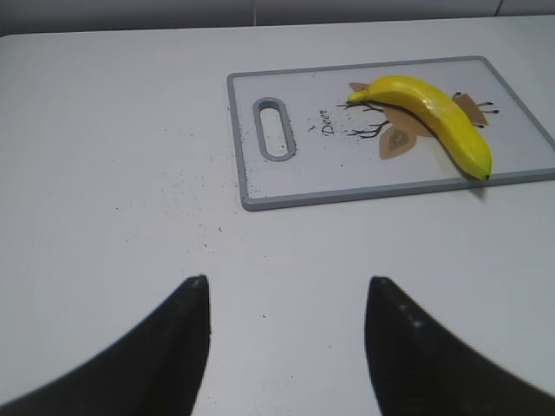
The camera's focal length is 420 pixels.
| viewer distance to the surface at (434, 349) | 8.1 centimetres |
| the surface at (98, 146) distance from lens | 48.1 centimetres |
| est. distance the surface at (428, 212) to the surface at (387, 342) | 35.8 centimetres |
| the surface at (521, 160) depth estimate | 47.6 centimetres |
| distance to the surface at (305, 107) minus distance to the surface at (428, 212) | 9.1 centimetres |
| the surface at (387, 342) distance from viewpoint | 9.9 centimetres |
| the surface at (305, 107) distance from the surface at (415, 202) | 17.9 centimetres |
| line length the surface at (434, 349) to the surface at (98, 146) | 47.0 centimetres |
